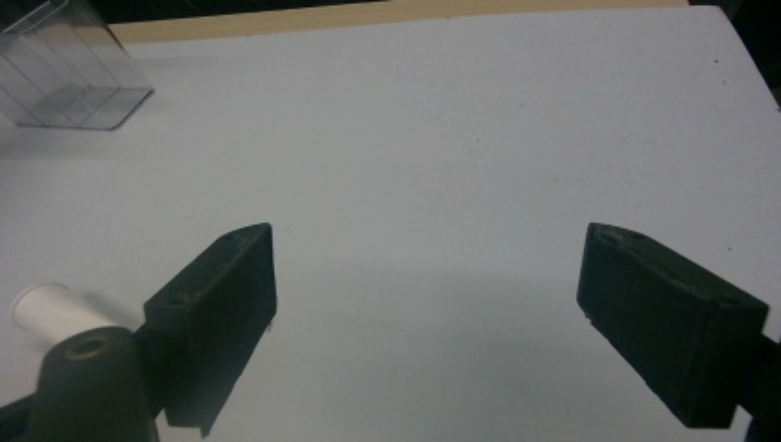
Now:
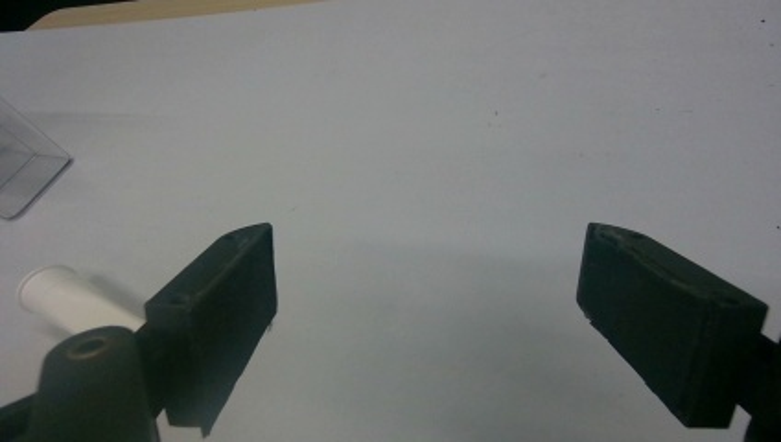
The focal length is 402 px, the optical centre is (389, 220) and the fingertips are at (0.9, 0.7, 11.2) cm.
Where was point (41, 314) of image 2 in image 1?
[34, 330]
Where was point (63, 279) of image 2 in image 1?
[57, 295]
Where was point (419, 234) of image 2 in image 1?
[411, 253]
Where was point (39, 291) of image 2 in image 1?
[33, 308]
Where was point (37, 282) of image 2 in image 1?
[31, 299]
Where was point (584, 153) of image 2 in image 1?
[563, 179]
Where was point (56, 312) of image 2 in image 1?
[49, 329]
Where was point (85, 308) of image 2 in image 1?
[78, 324]
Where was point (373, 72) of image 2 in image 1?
[364, 96]
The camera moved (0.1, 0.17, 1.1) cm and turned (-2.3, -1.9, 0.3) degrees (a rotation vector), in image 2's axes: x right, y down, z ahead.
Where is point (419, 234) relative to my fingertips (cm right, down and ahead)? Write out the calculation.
Match in image 1: (411, 253)
Lens distortion: small
Corrected for the turn = (411, 253) rotated by (2.3, 1.9, -0.3) degrees = (424, 237)
Shift in x = 424 - 419 = 5 px, too small to triangulate
Estimated depth ≈ 19.5 cm
Right of the camera = (x - centre x) × depth / focal length = (419 - 389) × 19.5 / 402 = 1.5 cm
Down from the camera = (y - centre y) × depth / focal length = (234 - 220) × 19.5 / 402 = 0.7 cm
Offset = (right, down, depth) - fingertips = (1.5, 0.7, 19.5) - (0.9, 0.7, 11.2) = (0.6, 0.0, 8.3) cm
Would closing now pinch that exact spot? no
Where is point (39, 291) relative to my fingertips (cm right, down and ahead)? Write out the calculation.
Match in image 1: (33, 308)
Lens distortion: small
Corrected for the turn = (33, 308) rotated by (2.3, 1.9, -0.3) degrees = (59, 291)
Shift in x = 59 - 39 = 20 px
Pixels from centre = 59 - 389 = -330 px
Depth = (focal length × move right - pixels from centre × move ahead) / shift = (402 × 0.1 - (-330) × 1.1) / 20 = (40.2 - (-363)) / 20 = 403.2 / 20 = 20.2 cm
Right of the camera ≈ -17.8 cm
Down from the camera ≈ 3.6 cm
Offset = (right, down, depth) - fingertips = (-17.8, 3.6, 20.2) - (0.9, 0.7, 11.2) = (-18.7, 2.9, 9.0) cm
Would closing now pinch that exact spot? no
